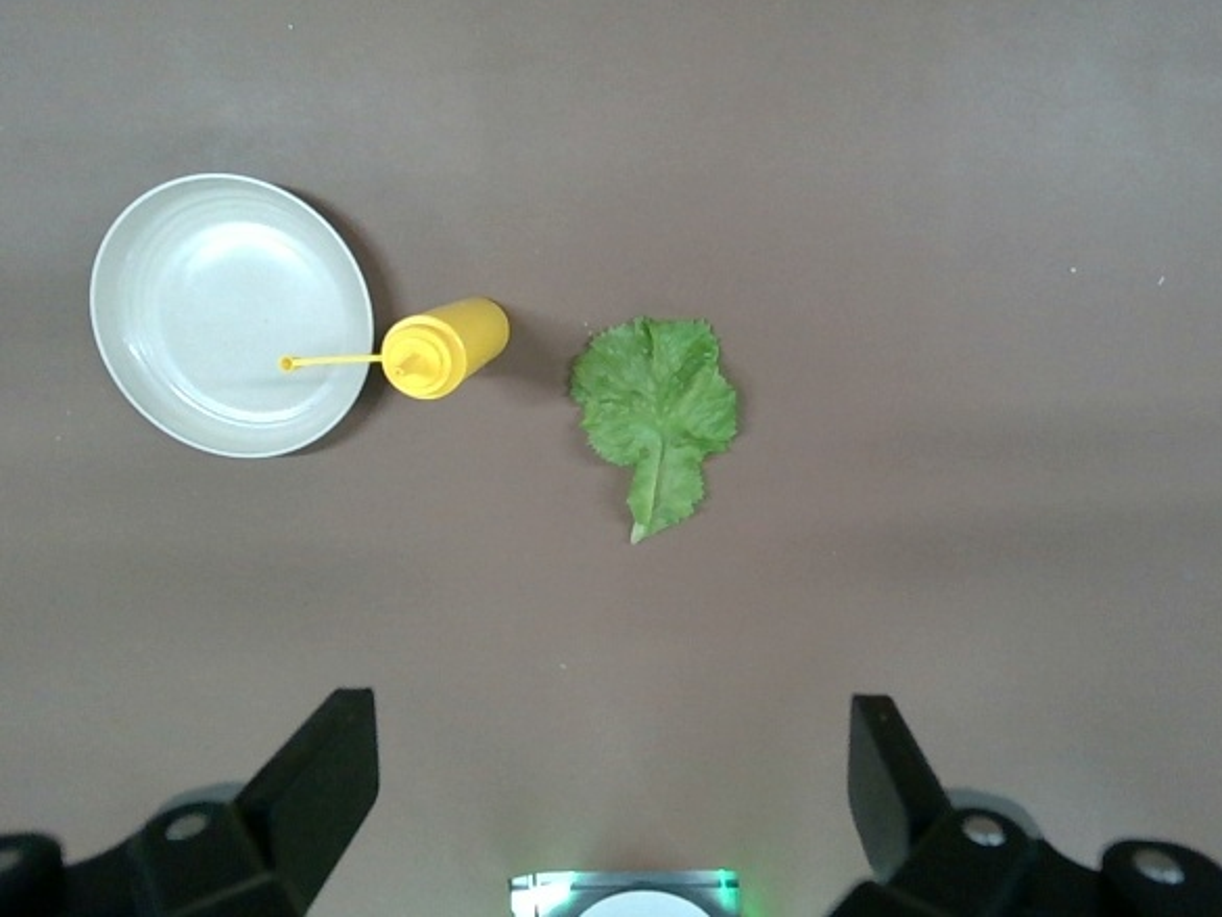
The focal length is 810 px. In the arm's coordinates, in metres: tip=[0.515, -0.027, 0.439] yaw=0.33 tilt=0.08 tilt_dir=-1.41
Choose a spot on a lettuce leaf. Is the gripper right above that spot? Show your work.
Lettuce leaf: pixel (659, 406)
Where the gripper would land: (659, 390)
Error right in the image: about -0.001 m
Error up in the image: about -0.011 m
Image right, in the arm's axes = (cos(yaw), sin(yaw)) = (cos(0.33), sin(0.33)) = (0.946, 0.324)
Image up, in the arm's axes = (-sin(yaw), cos(yaw)) = (-0.324, 0.946)
Move = error right * image right + error up * image up = -0.001 * (0.946, 0.324) + (-0.011) * (-0.324, 0.946) = (0.003, -0.011) m
New position = tip + move = (0.515, -0.027) + (0.003, -0.011) = (0.518, -0.038) m
Distance to move = sqrt(0.003^2 + (-0.011)^2) = 0.011 m
Lined up (within 0.02 m)? 0.011 < 0.02, so yes
